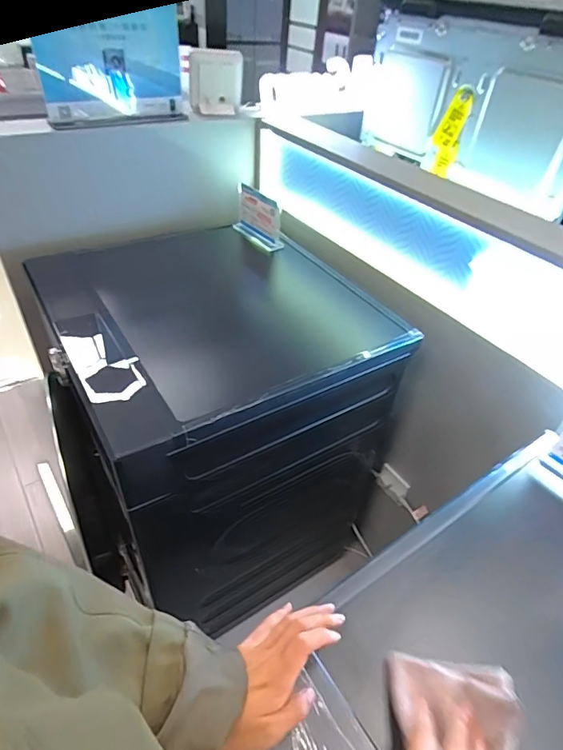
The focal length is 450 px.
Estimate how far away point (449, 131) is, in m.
0.965
